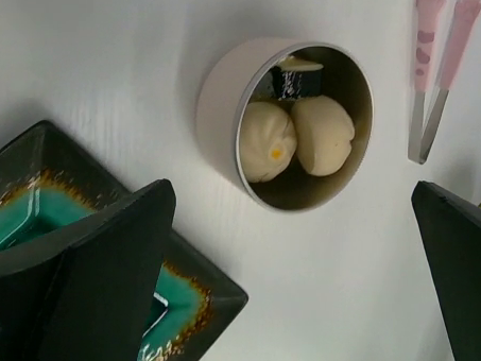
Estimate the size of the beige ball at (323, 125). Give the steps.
Real size ≈ 5.6 cm
Opposite edges: (319, 97), (330, 174)
Size in pixels = √((330 − 319)² + (174 − 97)²) = 78 px
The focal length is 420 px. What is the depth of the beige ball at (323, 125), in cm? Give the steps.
Distance = focal length × real size ÷ size in pixels = 420 × 5.6 ÷ 78 = 30.2 cm
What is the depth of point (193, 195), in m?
0.302
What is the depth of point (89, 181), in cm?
23.6
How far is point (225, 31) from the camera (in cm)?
28.5
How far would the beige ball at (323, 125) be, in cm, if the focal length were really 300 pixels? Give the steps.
Distance = focal length × real size ÷ size in pixels = 300 × 5.6 ÷ 78 = 21.5 cm
